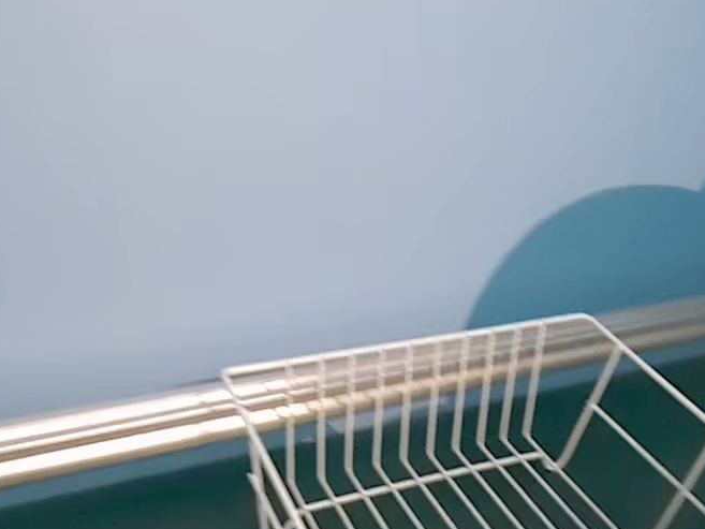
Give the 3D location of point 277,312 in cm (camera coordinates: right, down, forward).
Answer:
(-5.8, 3.8, 55.7)

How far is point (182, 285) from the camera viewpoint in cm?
51.0

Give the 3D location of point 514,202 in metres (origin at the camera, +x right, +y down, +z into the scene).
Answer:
(0.131, -0.040, 0.616)

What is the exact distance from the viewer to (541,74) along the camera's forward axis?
57.3cm

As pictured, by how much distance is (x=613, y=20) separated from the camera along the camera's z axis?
1.906 ft

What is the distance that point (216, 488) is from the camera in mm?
510

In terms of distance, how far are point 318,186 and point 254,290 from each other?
83mm

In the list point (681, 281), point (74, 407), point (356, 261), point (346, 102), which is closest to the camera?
point (74, 407)

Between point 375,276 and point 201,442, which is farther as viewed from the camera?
point 375,276

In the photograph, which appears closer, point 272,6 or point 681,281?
point 272,6

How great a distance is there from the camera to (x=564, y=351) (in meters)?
0.646

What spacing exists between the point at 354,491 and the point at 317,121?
0.803ft

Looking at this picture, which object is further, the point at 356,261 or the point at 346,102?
the point at 356,261

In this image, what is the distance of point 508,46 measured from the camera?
1.806 ft

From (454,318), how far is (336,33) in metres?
0.250

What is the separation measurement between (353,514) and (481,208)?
250mm

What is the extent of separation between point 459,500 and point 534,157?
0.259 metres

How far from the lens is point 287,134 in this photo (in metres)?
0.502

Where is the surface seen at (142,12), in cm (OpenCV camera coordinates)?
(-11.4, -12.0, 43.0)

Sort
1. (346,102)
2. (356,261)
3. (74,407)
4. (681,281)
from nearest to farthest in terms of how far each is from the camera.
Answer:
(74,407) → (346,102) → (356,261) → (681,281)

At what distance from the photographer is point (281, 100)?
0.489 m

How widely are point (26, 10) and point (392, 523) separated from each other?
36.6cm

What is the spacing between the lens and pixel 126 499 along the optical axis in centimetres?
48.8
